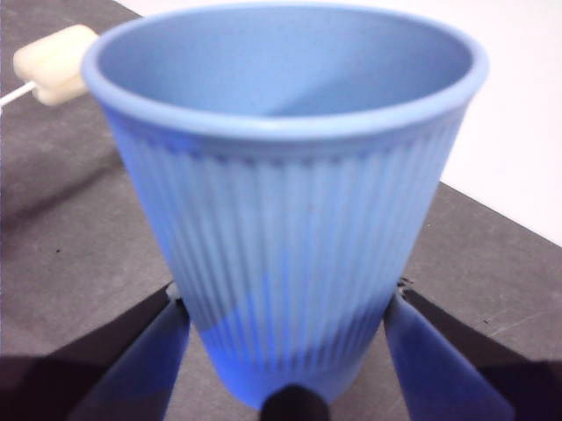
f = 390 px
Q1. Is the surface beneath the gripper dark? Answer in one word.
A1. Yes

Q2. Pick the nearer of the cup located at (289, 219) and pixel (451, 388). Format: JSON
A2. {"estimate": "cup located at (289, 219)"}

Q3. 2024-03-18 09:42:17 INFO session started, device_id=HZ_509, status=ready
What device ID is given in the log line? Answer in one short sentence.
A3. The device ID is HZ_509.

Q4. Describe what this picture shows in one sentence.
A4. A blue ribbed cup is held close to the camera between gripper fingers above a dark grey surface, with a cream-coloured block-shaped item on a white stick at the upper left.

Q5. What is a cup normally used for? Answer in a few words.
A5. Holding drinks

